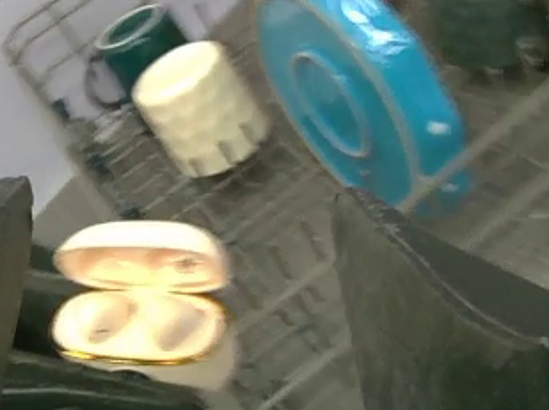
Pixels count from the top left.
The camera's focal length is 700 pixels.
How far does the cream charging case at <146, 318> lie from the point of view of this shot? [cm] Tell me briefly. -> Estimated at 20.0 centimeters.
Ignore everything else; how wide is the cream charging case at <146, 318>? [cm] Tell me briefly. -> Around 4.8 centimeters, I'd say.
